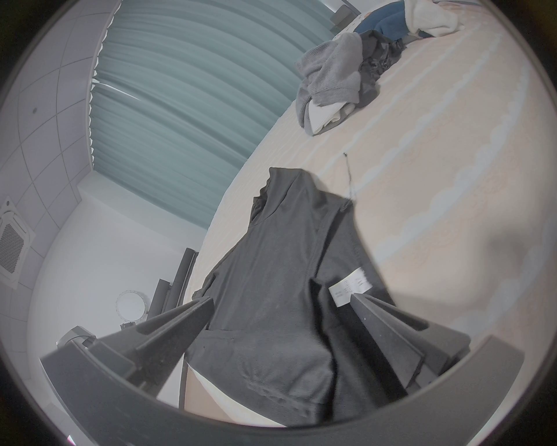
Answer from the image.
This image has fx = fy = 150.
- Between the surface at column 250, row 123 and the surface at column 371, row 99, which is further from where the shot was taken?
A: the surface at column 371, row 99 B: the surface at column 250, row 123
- B
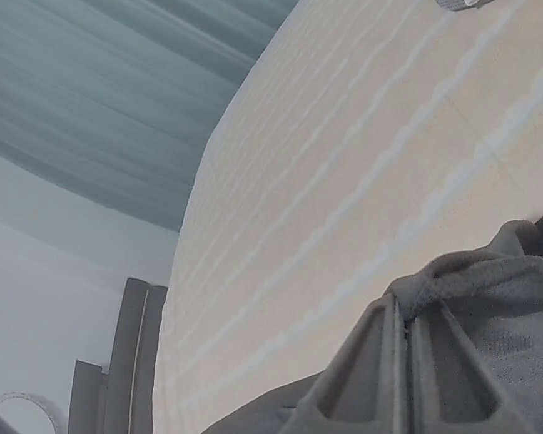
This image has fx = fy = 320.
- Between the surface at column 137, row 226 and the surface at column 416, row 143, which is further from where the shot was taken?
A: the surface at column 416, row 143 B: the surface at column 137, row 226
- B
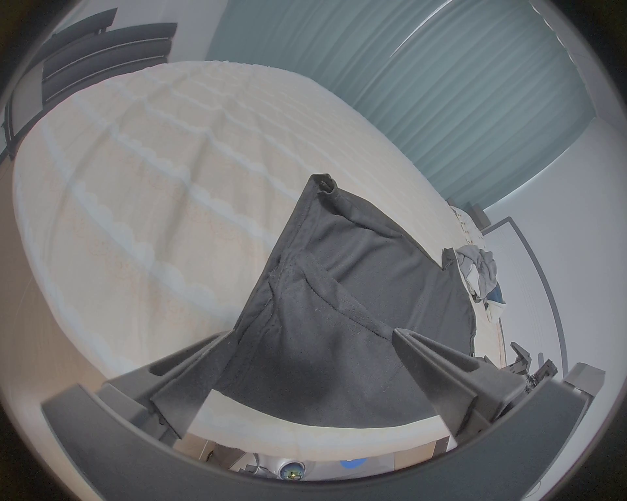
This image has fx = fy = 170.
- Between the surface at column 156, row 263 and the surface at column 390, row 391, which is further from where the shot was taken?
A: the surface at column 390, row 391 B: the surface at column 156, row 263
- A
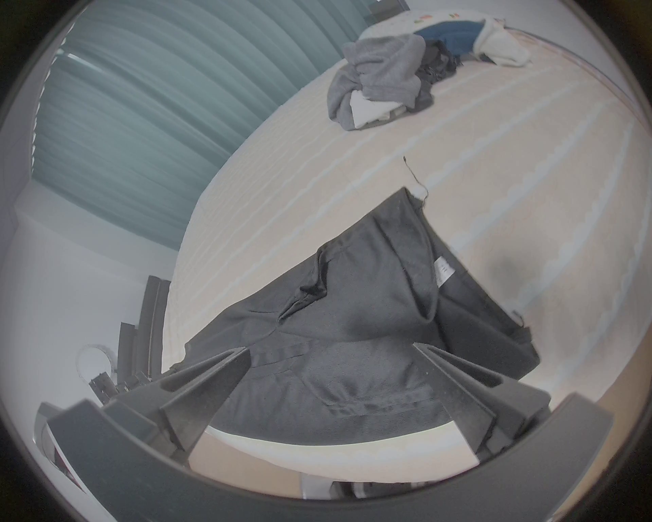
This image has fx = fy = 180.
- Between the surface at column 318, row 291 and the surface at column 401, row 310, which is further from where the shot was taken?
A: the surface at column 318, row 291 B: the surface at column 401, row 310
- A
